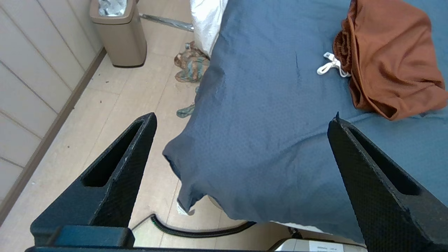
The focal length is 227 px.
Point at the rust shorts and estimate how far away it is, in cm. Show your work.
Location: (388, 59)
Edges: (340, 68), (434, 45)
Size in the image = √((434 − 340)² + (68 − 45)²) = 97 px
Actual size ≈ 19.9 cm
Depth = focal length × actual size ÷ size in the image = 227 × 19.9 ÷ 97 = 46.6 cm
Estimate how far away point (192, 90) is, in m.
1.021
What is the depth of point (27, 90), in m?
0.761
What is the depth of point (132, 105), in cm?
98.3
